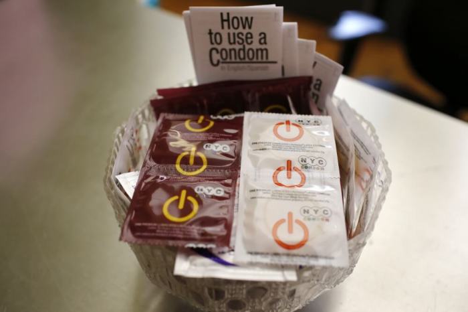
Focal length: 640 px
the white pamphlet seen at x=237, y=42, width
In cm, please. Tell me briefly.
The white pamphlet seen at x=237, y=42 measures 6.3 cm across.
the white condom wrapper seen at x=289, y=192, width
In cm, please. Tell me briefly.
The white condom wrapper seen at x=289, y=192 measures 6.3 cm across.
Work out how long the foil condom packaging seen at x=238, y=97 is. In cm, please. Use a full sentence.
Judging from the image, the foil condom packaging seen at x=238, y=97 is about 11.7 cm long.
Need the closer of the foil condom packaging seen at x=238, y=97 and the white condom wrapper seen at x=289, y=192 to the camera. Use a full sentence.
Of the foil condom packaging seen at x=238, y=97 and the white condom wrapper seen at x=289, y=192, the lower depth value goes to the white condom wrapper.
